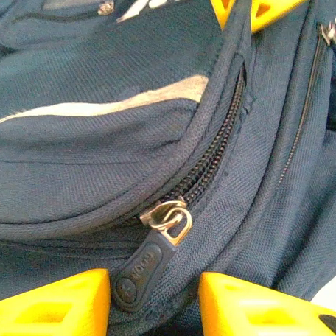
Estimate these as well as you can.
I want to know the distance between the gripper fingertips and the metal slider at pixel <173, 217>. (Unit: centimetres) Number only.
2.3

